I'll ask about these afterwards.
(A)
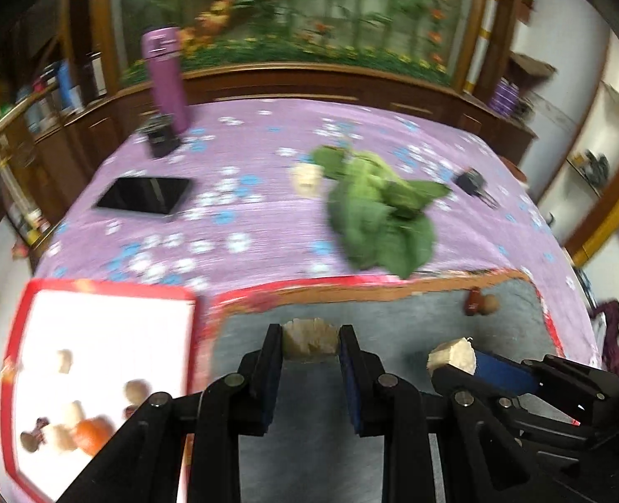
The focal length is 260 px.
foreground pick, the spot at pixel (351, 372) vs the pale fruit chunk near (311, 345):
the spot at pixel (351, 372)
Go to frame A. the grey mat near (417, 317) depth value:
21 cm
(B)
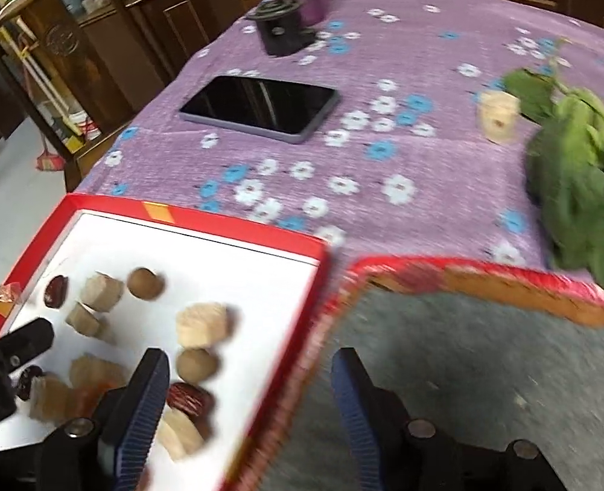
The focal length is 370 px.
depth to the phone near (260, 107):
33 cm
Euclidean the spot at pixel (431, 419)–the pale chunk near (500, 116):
22 cm
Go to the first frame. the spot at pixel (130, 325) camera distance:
19 cm
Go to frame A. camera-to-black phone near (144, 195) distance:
29 cm
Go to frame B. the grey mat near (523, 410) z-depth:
15 cm
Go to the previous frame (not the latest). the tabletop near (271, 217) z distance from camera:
28 cm
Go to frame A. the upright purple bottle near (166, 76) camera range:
32 cm
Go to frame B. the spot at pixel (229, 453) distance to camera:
17 cm
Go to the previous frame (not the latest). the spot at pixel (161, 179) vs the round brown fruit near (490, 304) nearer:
the round brown fruit near (490, 304)
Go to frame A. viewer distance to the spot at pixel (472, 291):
22 cm
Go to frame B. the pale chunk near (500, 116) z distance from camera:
25 cm
